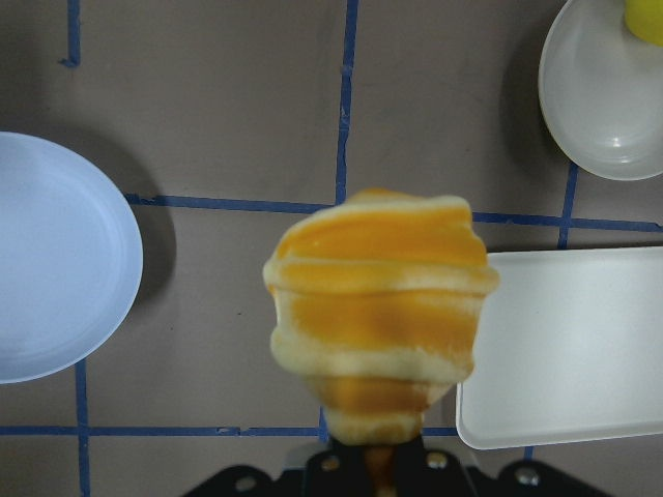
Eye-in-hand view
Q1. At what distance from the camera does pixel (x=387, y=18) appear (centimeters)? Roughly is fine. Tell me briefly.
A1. Estimated at 45 cm.

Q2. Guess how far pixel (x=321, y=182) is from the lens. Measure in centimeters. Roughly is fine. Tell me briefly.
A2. Estimated at 47 cm.

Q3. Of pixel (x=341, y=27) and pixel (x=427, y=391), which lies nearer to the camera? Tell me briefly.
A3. The closer one is pixel (x=427, y=391).

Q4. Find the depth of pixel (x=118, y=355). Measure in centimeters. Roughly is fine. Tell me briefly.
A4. Roughly 48 cm from the viewpoint.

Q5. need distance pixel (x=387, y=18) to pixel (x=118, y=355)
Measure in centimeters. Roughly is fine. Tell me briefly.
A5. I get 42 cm.

